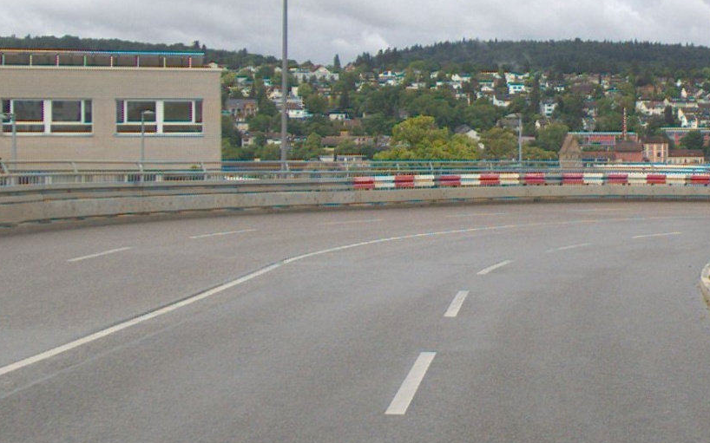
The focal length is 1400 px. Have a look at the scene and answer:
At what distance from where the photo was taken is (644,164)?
49.4 meters

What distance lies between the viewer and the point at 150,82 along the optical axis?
223 feet

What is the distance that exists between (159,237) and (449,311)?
12568 millimetres

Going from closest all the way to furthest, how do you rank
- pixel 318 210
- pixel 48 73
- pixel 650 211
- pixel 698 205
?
pixel 318 210 < pixel 650 211 < pixel 698 205 < pixel 48 73

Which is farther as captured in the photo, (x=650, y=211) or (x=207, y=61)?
(x=207, y=61)

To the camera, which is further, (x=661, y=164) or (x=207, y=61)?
(x=207, y=61)

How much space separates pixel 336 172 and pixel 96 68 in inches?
1204

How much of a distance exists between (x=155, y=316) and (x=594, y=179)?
34.8m

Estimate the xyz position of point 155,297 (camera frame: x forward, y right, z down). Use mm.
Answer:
(16899, -2293, 842)

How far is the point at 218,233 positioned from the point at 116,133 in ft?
132

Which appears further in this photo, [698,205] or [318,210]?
[698,205]

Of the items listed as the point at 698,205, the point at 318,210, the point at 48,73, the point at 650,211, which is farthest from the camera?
the point at 48,73

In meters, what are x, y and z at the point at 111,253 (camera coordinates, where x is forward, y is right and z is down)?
(23.20, -3.85, 0.47)

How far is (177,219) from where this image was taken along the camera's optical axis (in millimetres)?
32703

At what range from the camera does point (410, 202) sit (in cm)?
4230

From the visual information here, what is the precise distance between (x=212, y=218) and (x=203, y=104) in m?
35.1

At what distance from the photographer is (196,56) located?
227 feet

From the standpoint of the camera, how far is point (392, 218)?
3586cm

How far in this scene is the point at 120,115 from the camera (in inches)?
2677

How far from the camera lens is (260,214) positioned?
3631 centimetres

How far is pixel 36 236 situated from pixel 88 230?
6.62 ft

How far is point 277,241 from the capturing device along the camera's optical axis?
26774 millimetres

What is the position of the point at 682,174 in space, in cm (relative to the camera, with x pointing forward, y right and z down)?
(4998, 1187, -161)
